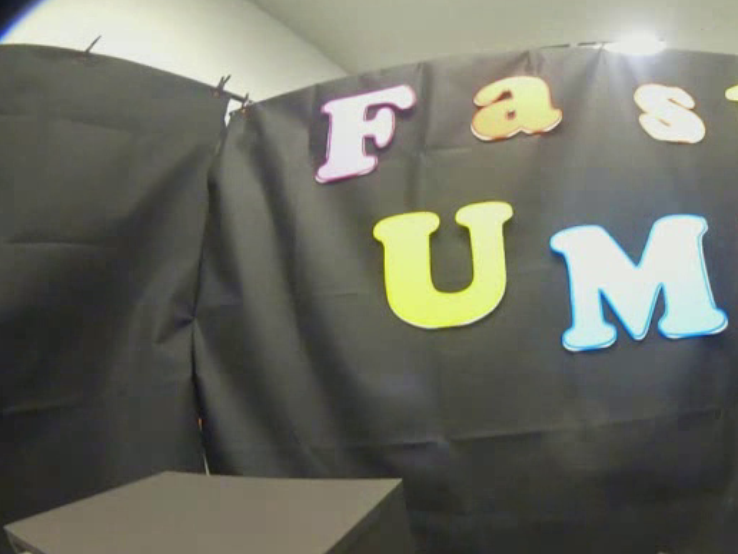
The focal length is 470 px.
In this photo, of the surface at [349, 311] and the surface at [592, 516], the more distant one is the surface at [349, 311].
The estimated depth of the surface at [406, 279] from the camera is 105.2 cm.
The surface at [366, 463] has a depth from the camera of 95.3 cm.
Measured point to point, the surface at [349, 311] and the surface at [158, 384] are 49.1 cm apart.
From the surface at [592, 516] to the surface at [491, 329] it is 49.8 cm.
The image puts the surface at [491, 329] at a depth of 94.1 cm.
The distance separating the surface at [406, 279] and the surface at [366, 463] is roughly 46.8 cm.
